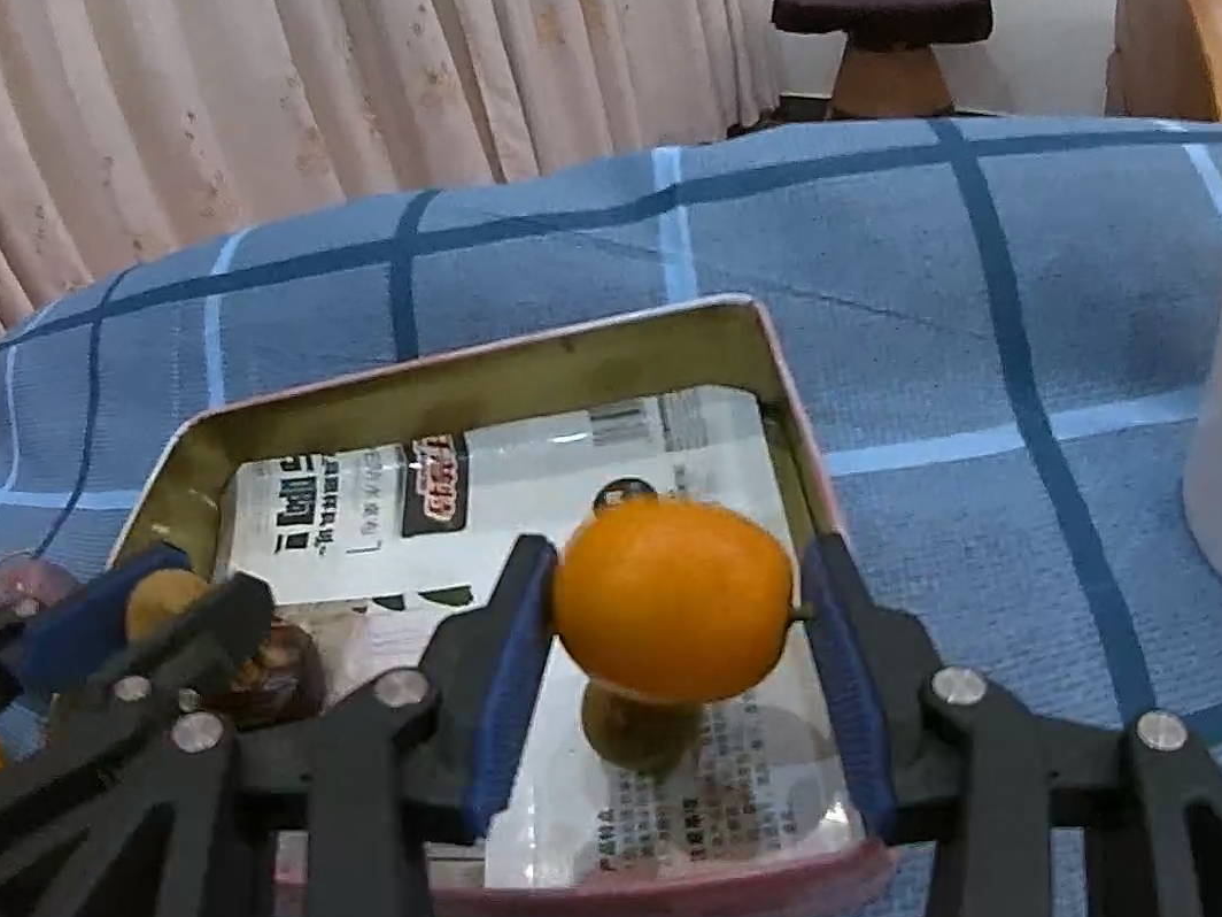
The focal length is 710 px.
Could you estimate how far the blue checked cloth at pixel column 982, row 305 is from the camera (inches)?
8.2 inches

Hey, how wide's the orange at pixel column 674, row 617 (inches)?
1.5 inches

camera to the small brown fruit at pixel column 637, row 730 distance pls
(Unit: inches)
5.6 inches

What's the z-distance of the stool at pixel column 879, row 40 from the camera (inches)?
65.6 inches

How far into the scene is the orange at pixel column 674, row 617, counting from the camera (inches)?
3.8 inches

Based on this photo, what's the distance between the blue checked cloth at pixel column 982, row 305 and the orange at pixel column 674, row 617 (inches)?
6.3 inches

